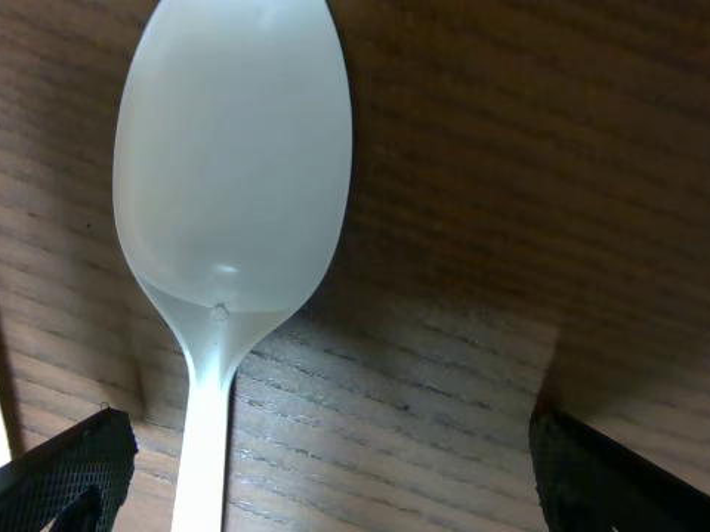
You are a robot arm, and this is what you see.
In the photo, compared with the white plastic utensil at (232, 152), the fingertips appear lower.
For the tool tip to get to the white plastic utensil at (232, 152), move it 14 millimeters to the left, 55 millimeters up and 5 millimeters forward.
